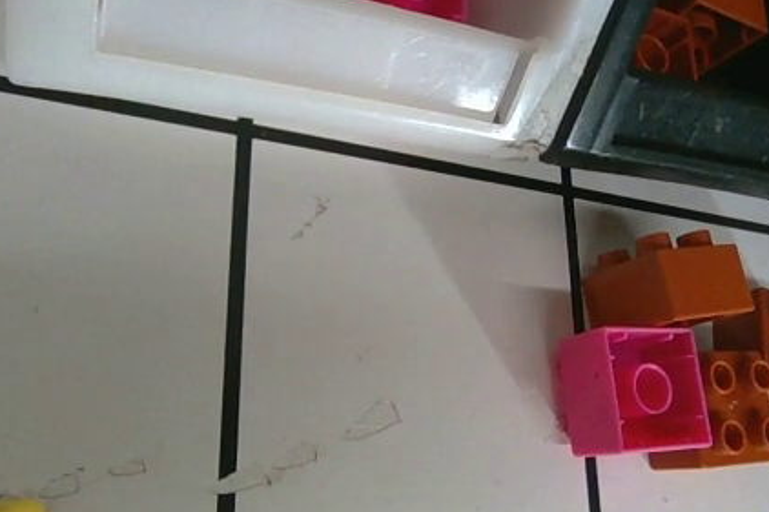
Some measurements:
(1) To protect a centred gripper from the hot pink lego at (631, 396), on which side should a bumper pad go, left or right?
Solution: Right.
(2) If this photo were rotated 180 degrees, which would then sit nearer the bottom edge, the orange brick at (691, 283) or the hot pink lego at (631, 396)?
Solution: The orange brick.
